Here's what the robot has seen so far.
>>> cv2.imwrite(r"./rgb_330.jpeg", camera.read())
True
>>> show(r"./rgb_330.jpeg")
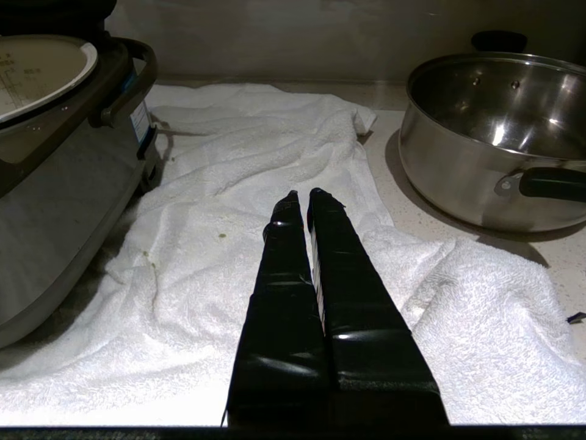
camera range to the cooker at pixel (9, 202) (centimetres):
25.2
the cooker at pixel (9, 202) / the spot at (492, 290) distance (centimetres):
34.5
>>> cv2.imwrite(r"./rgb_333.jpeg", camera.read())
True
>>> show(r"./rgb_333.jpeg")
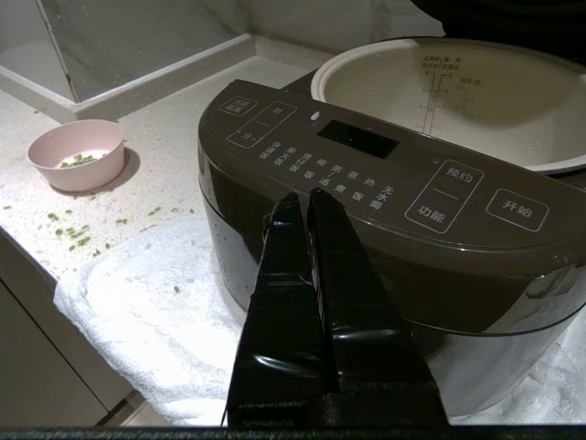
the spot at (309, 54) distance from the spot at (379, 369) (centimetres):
76.2
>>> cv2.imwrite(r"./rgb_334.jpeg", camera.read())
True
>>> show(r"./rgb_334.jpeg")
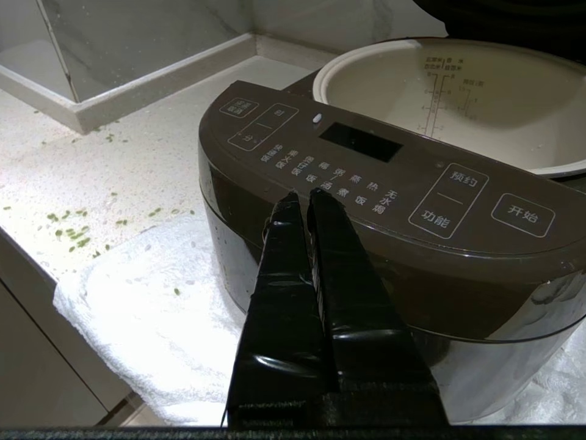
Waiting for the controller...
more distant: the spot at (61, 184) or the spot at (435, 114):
spot at (61, 184)
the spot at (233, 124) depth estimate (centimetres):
22.8
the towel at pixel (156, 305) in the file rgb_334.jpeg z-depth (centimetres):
35.7
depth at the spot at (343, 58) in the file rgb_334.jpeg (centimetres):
35.9
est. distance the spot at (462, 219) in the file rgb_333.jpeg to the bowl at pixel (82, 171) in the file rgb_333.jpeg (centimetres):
44.5
